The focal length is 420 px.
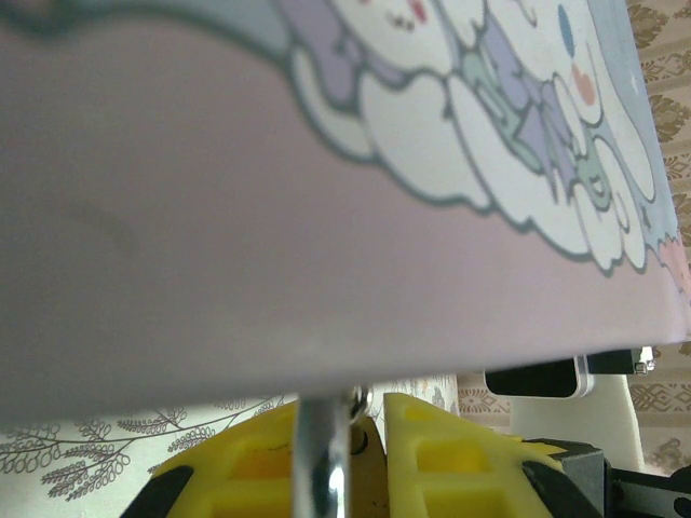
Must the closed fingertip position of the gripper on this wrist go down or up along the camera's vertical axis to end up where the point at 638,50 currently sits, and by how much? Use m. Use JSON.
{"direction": "up", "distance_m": 0.325}

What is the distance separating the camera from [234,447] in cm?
6.9

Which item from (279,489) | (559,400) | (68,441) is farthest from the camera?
(559,400)

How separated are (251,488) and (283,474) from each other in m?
0.013

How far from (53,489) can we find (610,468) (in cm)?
16.5

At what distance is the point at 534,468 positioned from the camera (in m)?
0.060

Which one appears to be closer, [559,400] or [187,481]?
[187,481]

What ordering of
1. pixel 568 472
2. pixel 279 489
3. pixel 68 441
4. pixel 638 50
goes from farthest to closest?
1. pixel 638 50
2. pixel 568 472
3. pixel 68 441
4. pixel 279 489

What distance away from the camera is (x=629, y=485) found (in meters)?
0.149

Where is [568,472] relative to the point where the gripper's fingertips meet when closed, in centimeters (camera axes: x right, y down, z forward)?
(5.9, 2.5, 2.2)

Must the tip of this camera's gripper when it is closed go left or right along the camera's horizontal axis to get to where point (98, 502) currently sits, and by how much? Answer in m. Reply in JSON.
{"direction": "left", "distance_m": 0.060}

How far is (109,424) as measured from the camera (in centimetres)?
10.1

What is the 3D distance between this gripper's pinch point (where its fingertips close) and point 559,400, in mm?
131

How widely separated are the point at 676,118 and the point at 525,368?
0.555m

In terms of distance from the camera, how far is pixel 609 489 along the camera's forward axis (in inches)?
5.55

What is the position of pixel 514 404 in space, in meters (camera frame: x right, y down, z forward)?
(0.077, 0.068, 0.196)

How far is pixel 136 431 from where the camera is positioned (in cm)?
10.8

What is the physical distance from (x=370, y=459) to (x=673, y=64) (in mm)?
710

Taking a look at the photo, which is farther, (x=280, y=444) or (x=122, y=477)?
(x=122, y=477)

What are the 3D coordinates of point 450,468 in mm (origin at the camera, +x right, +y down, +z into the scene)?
(18, 37, 73)

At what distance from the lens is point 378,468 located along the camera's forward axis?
0.250ft

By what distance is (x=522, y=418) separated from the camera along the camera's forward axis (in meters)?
0.193

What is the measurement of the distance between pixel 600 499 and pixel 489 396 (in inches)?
18.63

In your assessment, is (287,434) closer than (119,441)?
Yes

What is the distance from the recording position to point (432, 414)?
7.8 centimetres

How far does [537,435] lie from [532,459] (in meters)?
0.145

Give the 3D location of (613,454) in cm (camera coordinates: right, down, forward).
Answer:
(10.6, 7.8, 16.7)
